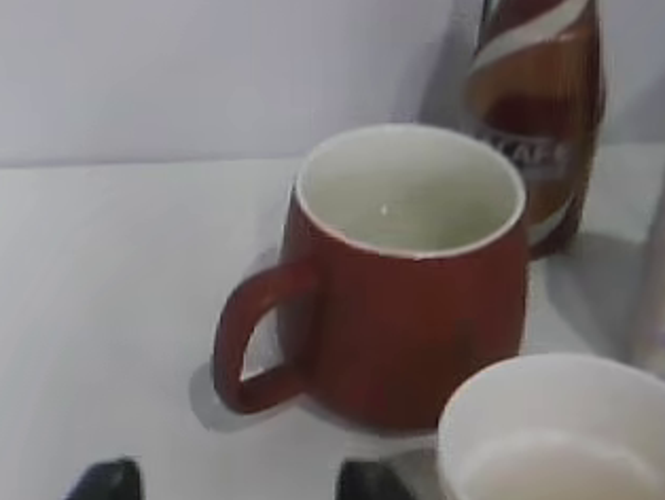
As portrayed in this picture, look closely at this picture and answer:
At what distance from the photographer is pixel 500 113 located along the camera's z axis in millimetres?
429

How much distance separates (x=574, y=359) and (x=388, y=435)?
0.10 meters

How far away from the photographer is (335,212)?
0.39 m

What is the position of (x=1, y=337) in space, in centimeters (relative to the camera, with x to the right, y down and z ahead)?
(-13.4, 3.6, 41.0)

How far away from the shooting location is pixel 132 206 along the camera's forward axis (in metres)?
0.48

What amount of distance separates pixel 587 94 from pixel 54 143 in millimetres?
250

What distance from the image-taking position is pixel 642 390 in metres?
0.29

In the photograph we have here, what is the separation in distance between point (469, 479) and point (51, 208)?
274 millimetres

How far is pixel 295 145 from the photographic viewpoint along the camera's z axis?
20.60 inches

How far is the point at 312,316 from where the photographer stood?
0.36 meters

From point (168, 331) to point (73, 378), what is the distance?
44 mm

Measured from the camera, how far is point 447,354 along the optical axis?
354mm

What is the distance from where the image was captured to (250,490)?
35.6 cm

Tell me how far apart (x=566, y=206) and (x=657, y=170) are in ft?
0.33

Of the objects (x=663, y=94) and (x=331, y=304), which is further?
(x=663, y=94)

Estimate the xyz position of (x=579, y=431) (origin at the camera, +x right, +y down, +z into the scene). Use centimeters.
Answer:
(6.8, 5.0, 30.0)

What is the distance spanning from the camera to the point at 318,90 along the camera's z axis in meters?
0.51

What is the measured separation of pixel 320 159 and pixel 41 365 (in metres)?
0.14

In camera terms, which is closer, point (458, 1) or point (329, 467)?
point (329, 467)

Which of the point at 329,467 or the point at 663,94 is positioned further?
the point at 663,94

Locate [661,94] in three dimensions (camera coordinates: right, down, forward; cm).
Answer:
(15.8, -7.6, 53.3)
